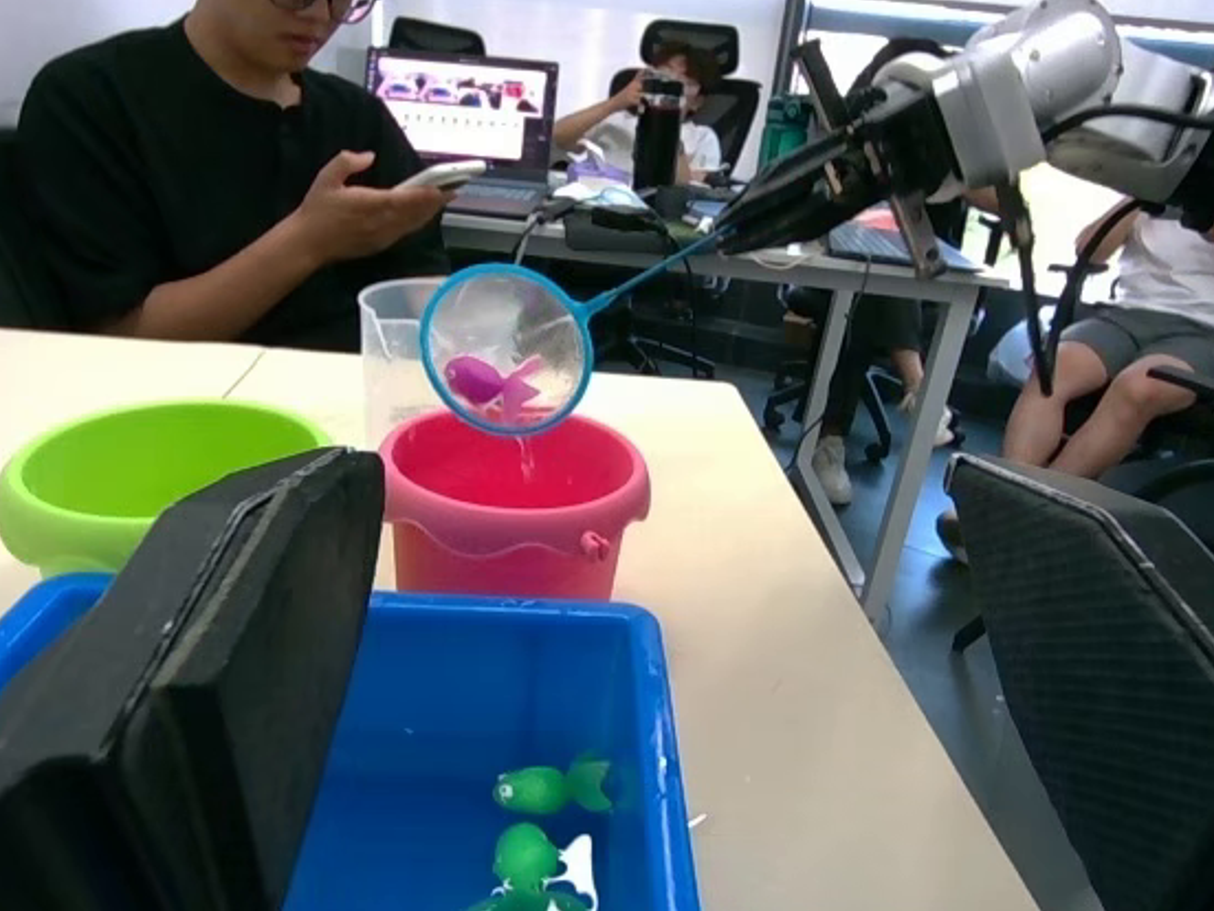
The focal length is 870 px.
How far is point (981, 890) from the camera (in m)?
0.30
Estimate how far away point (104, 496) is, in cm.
35.6
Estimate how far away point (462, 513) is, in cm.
31.6
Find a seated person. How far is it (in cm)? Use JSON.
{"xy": [229, 148], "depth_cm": 92.4}
